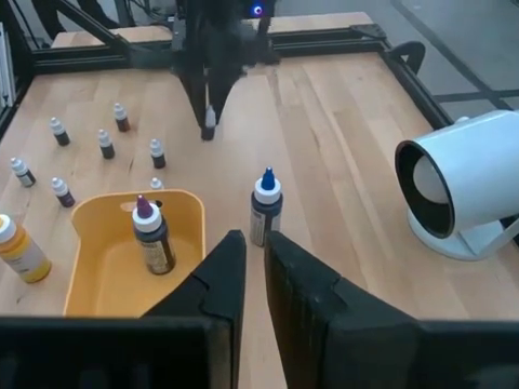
Q1. Could a parallel gripper set to 0.02 m close around the larger purple-tipped bottle located at (150, 228)?
A1. No.

Q2. Please tell me the depth of the blue-topped bottle located at (266, 196) as seen from the camera. Answer in m. Just the number.
A2. 0.366

